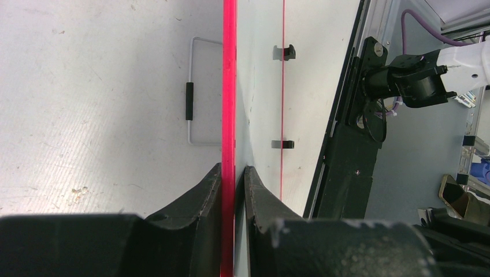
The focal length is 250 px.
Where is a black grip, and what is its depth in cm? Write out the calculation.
Pixel: (189, 85)
Edge pixels: (188, 119), (190, 82)
Apparent size = √((190 - 188)² + (119 - 82)²) = 37 px
True size ≈ 5.3 cm
Depth = focal length × true size / apparent size = 250 × 5.3 / 37 = 35.8 cm
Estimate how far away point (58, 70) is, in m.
0.28
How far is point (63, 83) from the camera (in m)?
0.28
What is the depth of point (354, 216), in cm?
51.7
